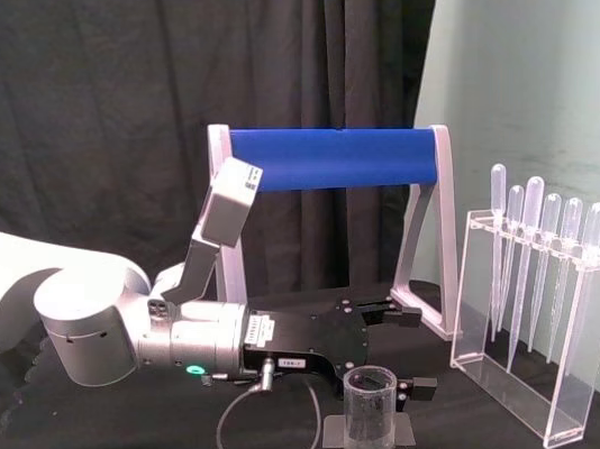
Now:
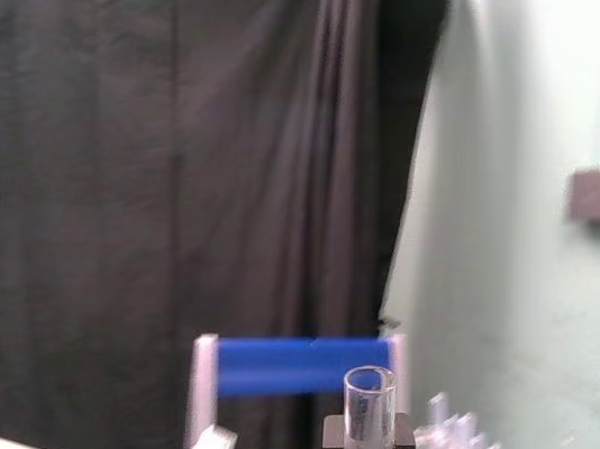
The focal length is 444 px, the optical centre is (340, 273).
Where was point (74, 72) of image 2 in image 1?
out of view
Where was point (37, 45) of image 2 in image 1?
out of view
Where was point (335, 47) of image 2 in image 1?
out of view
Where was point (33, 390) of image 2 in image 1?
hidden
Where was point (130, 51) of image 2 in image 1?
out of view
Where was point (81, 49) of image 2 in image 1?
out of view
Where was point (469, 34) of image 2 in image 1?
out of view
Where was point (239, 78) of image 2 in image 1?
out of view
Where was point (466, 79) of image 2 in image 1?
out of view
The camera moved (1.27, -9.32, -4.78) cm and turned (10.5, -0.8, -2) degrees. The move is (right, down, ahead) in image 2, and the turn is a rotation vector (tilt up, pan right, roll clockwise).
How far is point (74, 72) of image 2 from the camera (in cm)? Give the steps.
Same point in image 1: out of view, so can't triangulate
Estimated depth ~ 111.0 cm
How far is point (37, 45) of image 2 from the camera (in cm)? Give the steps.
Same point in image 1: out of view, so can't triangulate
Estimated depth ~ 108.5 cm
